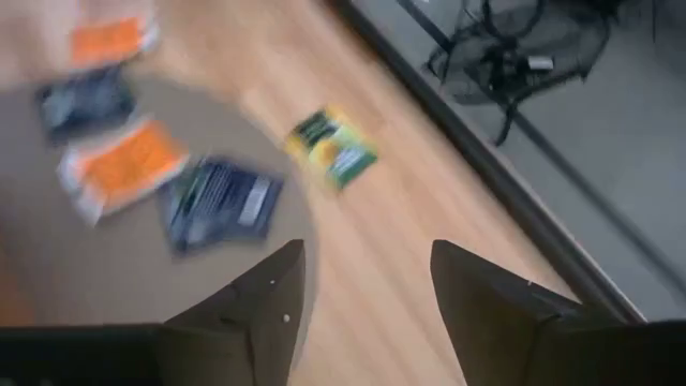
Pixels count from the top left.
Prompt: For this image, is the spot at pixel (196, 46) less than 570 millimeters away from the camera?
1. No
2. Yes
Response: 2

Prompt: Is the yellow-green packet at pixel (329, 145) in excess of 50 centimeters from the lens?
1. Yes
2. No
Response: 2

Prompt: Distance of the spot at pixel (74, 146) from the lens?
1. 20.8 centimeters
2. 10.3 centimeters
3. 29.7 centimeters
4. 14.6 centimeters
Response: 3

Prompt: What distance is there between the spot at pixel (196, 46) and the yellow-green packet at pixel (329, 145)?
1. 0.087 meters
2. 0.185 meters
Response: 2

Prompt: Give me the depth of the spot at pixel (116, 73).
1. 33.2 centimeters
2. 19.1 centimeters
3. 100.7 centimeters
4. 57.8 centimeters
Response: 1

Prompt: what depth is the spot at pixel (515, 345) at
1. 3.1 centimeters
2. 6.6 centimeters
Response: 2

